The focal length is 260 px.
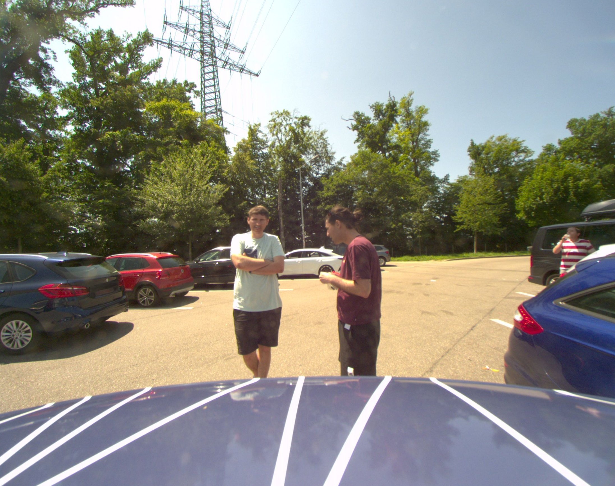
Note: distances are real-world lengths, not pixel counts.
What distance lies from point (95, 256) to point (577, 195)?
41217mm

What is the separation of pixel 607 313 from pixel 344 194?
2732cm

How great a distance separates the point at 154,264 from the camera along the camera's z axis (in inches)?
273

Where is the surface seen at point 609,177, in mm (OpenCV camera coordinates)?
(51668, -11157, 45162)

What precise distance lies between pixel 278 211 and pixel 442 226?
23.4 meters

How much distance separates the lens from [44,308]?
3809 mm

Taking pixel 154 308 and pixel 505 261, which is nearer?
pixel 154 308

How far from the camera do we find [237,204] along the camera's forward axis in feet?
76.6

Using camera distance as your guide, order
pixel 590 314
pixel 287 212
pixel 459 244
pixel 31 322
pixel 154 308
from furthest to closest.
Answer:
pixel 459 244
pixel 287 212
pixel 154 308
pixel 31 322
pixel 590 314

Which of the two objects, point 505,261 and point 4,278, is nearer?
point 4,278

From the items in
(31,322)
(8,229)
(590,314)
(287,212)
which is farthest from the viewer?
(287,212)

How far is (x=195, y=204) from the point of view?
51.7ft

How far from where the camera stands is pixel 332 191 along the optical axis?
2716cm

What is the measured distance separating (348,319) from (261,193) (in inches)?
1136

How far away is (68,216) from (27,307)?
13.1m

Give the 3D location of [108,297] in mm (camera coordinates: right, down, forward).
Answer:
(-3771, 1030, 4729)

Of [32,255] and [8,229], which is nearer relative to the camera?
[8,229]

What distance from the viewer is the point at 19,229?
1152cm

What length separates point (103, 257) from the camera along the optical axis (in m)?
19.7

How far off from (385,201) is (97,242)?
2574cm

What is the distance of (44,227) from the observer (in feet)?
38.0

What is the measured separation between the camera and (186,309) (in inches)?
278

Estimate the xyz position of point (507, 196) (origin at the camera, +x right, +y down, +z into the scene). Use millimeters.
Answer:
(31784, -7376, 41552)
